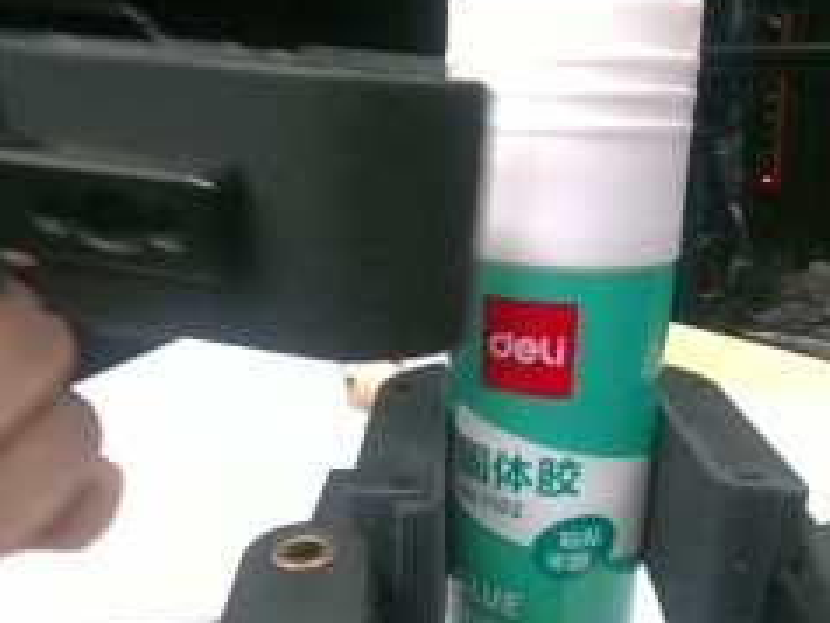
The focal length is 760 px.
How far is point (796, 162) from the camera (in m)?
2.00
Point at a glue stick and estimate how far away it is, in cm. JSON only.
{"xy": [579, 43], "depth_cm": 6.5}
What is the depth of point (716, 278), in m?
1.88
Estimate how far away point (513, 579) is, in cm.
8.3
